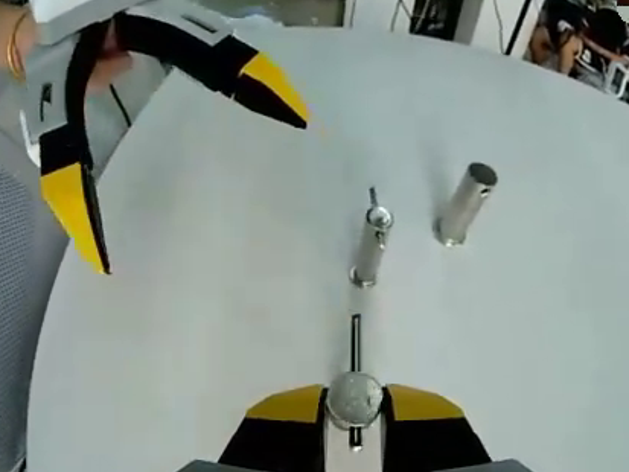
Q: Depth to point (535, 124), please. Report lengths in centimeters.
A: About 30.6 cm
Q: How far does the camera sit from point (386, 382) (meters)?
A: About 0.164 m
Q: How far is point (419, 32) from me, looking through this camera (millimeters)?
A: About 1929 mm
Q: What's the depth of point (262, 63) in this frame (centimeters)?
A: About 15.6 cm
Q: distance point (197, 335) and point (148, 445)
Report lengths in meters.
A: About 0.078 m
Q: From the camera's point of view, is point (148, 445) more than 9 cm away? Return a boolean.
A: True
